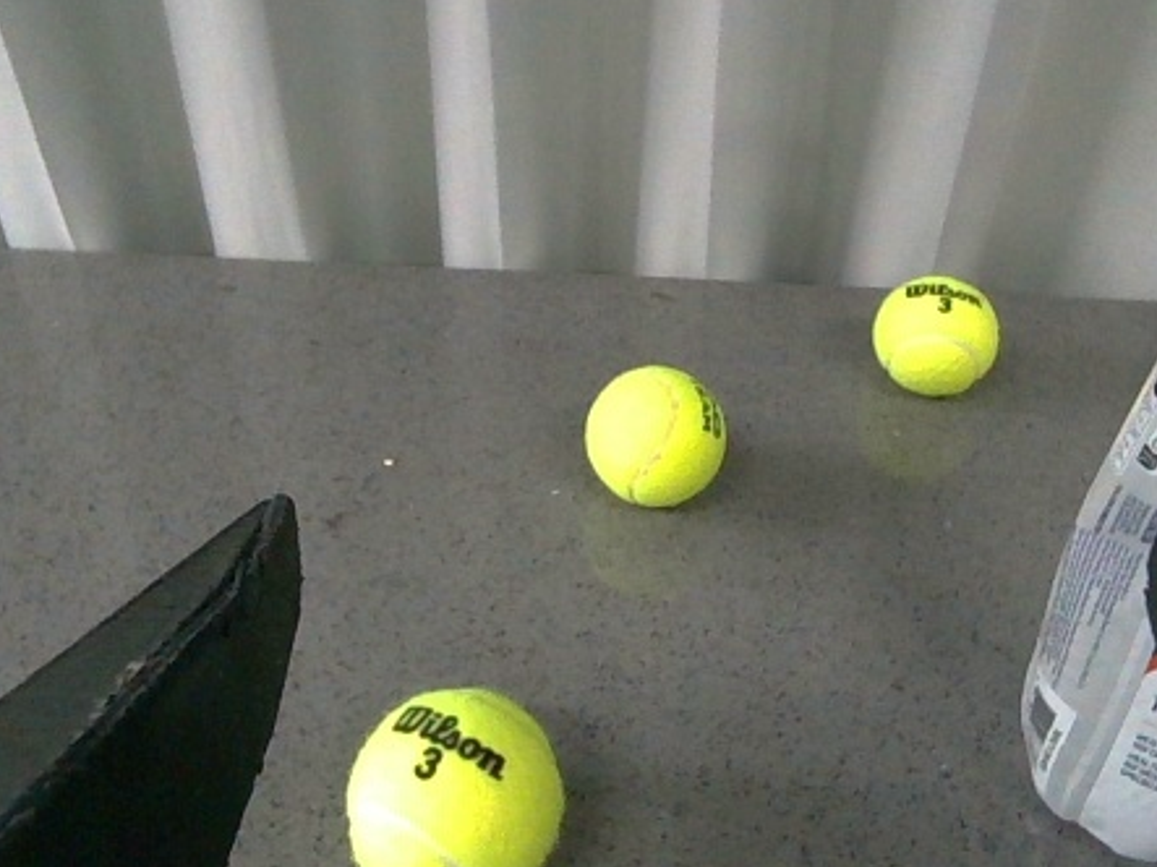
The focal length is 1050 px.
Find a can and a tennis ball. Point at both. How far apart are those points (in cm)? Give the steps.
Can: pixel (1124, 591), depth ≈ 32.5 cm
Tennis ball: pixel (453, 803), depth ≈ 30.7 cm
Difference in the image plane ≈ 21.5 cm
Depth difference = 32.5 − 30.7 = 1.8 cm
Straight-line distance = √(difference in the image plane² + depth difference²) = √(21.5² + 1.8²) = 21.6 cm
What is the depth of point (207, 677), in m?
0.080
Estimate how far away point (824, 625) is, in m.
0.450
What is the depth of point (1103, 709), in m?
0.338
